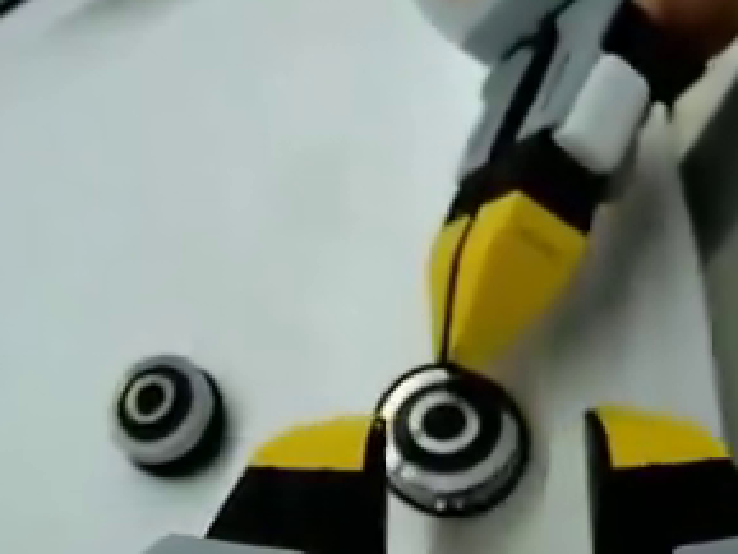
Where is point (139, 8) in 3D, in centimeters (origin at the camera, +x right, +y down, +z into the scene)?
(-28.6, -29.2, 54.6)

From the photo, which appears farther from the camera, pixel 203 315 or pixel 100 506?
pixel 203 315

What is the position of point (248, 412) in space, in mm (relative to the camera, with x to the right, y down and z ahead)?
(-38, 42, 163)

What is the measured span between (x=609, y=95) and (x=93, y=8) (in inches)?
29.39

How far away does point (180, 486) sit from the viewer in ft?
0.49

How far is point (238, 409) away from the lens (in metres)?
0.16

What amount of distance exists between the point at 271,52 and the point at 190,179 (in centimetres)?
14.3

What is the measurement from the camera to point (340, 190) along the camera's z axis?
228 millimetres

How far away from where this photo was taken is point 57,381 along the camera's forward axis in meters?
0.18

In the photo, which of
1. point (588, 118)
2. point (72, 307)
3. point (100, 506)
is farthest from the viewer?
point (72, 307)

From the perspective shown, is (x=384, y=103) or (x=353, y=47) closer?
(x=384, y=103)

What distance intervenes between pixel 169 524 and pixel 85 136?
274mm

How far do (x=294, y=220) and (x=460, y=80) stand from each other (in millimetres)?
126

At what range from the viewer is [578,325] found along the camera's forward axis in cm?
15.9

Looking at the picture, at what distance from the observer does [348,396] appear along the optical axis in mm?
160

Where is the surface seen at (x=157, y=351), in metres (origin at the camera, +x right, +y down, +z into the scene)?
(-0.077, 0.029, 0.187)

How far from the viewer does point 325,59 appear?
1.061 ft

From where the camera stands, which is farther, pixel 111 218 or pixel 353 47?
pixel 353 47

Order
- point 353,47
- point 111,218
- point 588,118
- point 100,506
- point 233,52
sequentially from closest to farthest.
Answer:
point 588,118 → point 100,506 → point 111,218 → point 353,47 → point 233,52

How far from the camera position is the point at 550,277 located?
0.13 metres

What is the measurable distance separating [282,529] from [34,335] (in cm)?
18.1

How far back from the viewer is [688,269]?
0.530 ft

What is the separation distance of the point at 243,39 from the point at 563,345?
1.114 ft
